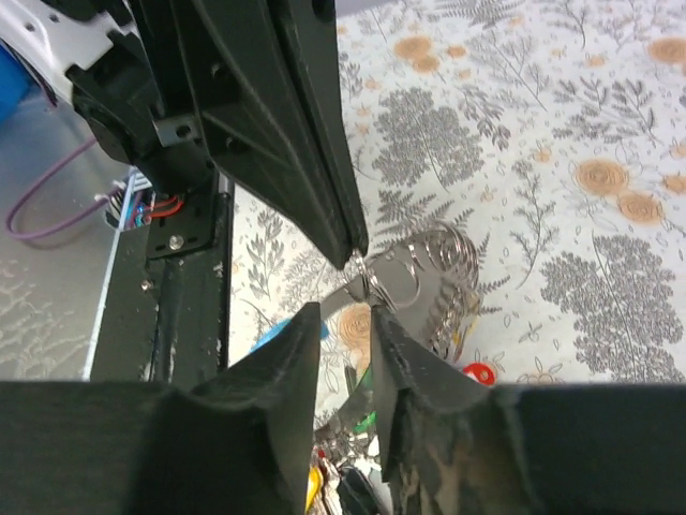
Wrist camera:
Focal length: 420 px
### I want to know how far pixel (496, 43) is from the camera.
18.7 in

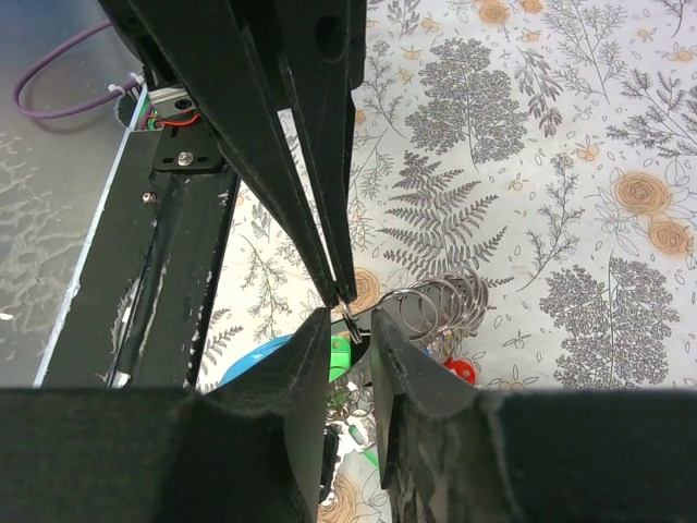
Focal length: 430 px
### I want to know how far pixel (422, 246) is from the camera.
13.2 in

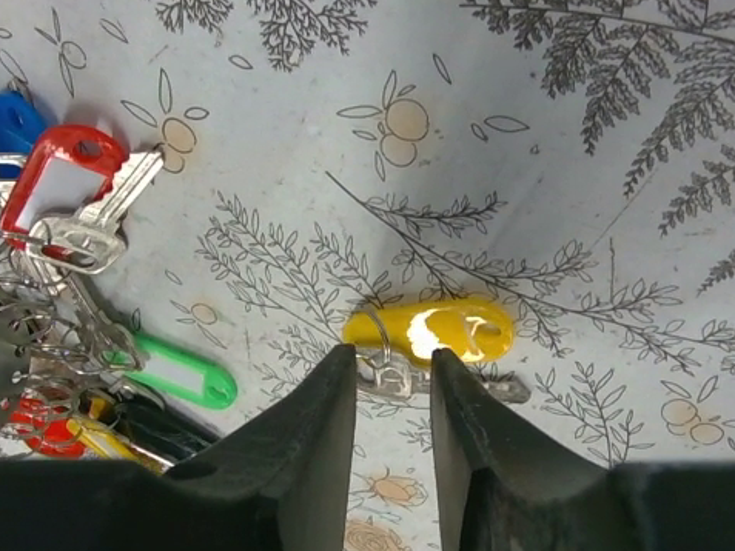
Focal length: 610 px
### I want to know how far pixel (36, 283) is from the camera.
7.8 in

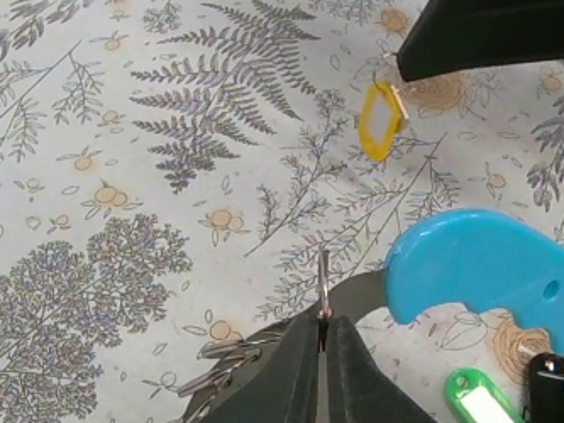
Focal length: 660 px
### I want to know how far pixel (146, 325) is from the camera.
11.8 in

